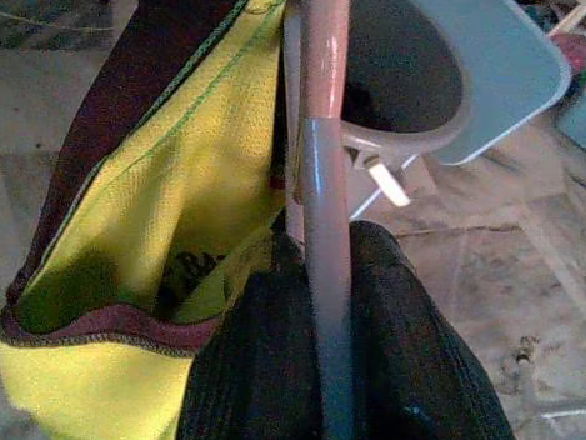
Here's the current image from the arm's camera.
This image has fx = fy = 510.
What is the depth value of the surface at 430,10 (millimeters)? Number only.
641

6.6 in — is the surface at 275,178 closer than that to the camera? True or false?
True

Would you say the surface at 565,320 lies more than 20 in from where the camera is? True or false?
True

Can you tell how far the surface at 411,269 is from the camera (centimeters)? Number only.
7.7

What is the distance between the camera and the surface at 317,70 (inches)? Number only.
2.9

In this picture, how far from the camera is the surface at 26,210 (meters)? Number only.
0.866

